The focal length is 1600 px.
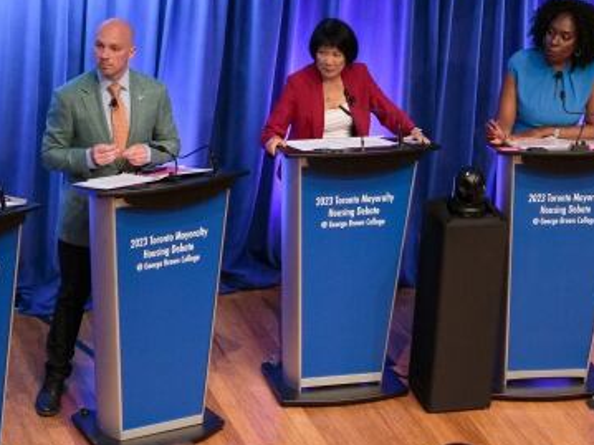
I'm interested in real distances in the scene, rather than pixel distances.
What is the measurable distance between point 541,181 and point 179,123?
189 centimetres

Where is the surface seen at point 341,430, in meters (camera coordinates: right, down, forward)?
(0.17, 0.81, 6.20)

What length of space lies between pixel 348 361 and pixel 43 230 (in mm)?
1731

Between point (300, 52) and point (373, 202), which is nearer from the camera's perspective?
point (373, 202)

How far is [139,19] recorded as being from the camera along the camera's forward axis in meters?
7.16

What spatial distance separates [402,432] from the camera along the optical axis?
20.4 feet

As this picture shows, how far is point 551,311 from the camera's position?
6.43 metres

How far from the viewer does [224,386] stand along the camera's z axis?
657cm

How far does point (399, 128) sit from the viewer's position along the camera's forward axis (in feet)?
21.5

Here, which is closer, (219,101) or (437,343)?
(437,343)

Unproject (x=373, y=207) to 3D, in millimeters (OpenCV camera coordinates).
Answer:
(292, -57, 6141)

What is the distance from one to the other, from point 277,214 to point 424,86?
3.08ft

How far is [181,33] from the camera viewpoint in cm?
726

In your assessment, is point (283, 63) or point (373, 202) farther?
point (283, 63)

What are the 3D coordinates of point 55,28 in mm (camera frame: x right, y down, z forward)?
(-1033, -831, 7000)

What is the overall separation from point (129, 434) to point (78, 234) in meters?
0.77

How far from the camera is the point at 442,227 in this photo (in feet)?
20.2

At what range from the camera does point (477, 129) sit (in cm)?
782

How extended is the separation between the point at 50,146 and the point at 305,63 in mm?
1862

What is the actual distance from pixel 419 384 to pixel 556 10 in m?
1.66

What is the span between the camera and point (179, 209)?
570 cm
